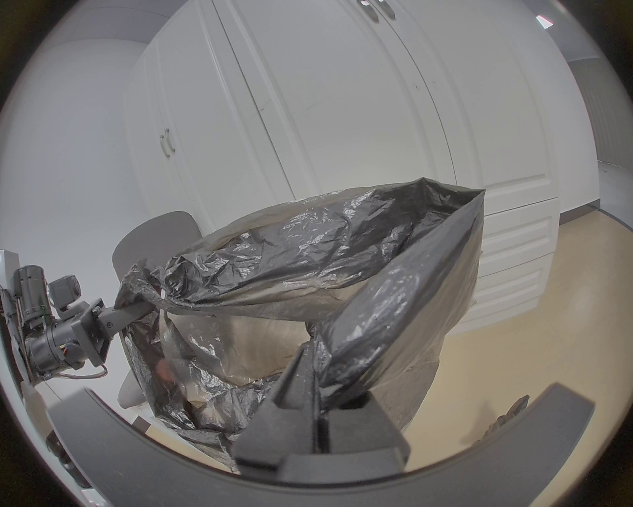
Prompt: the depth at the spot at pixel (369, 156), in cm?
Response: 34.8 centimeters from the camera.

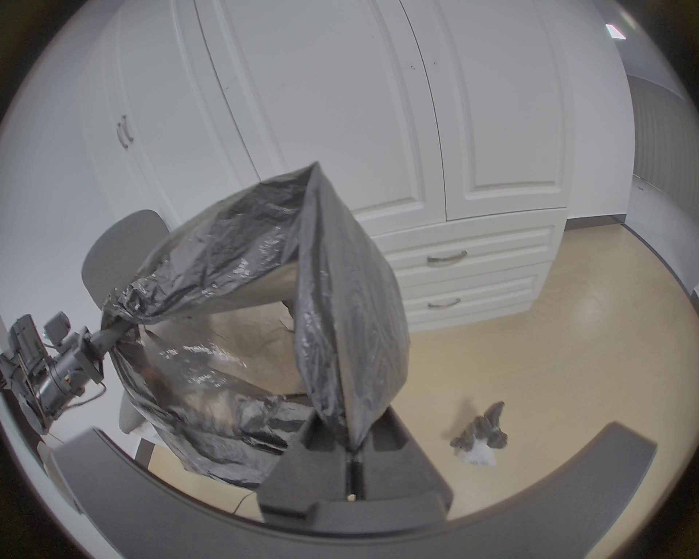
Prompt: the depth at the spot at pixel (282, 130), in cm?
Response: 31.2 centimeters from the camera.

